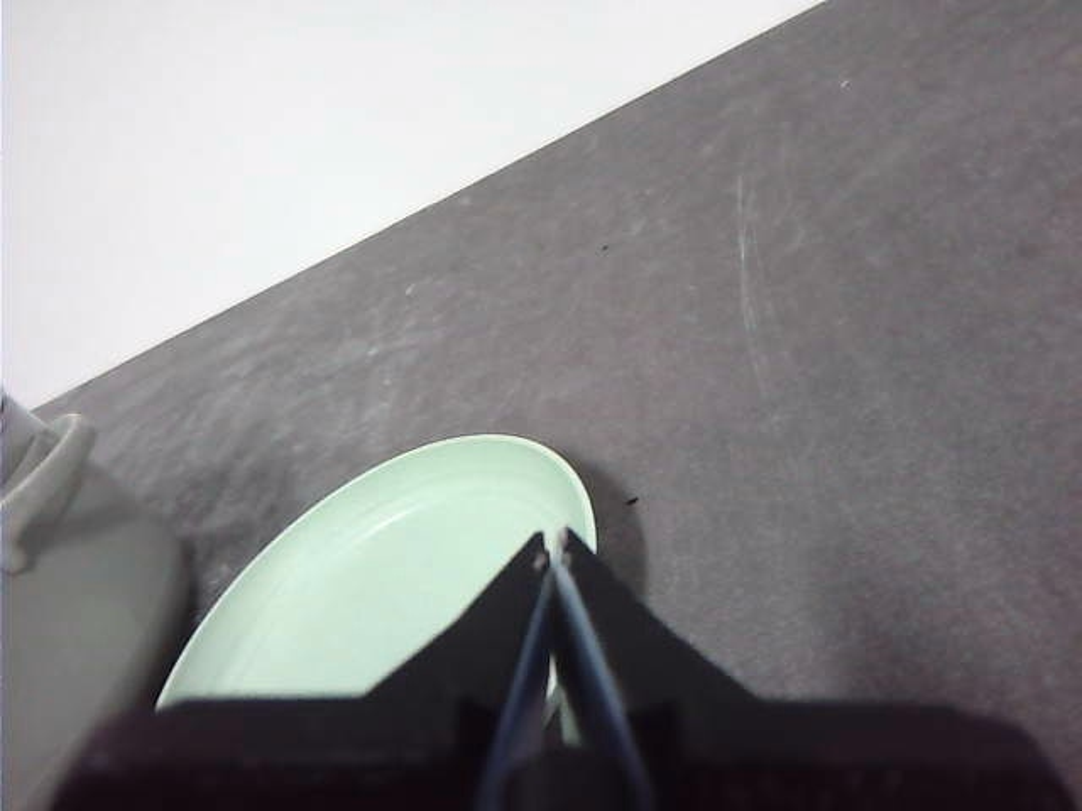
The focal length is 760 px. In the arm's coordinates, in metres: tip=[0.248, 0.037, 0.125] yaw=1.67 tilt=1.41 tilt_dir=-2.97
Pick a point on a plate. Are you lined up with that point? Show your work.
Plate: at (389, 575)
Where the gripper would land if lowered straight down: below the picture
Gap right in the picture ≈ -0.132 m
Gap up in the picture ≈ 0.153 m
Picture right, in the arm's axes = (cos(yaw), sin(yaw)) = (cos(1.67), sin(1.67)) = (-0.099, 0.995)
Picture up, in the arm's axes = (-sin(yaw), cos(yaw)) = (-0.995, -0.099)
Move = gap right × picture right + gap up × picture up = -0.132 × (-0.099, 0.995) + 0.153 × (-0.995, -0.099) = (-0.139, -0.146) m
Goal = tip + move = (0.248, 0.037) + (-0.139, -0.146) = (0.109, -0.109) m
Distance to move = √((-0.139)² + (-0.146)²) = 0.202 m
Lined up (within 0.02 m)? 0.202 ≥ 0.02, so no
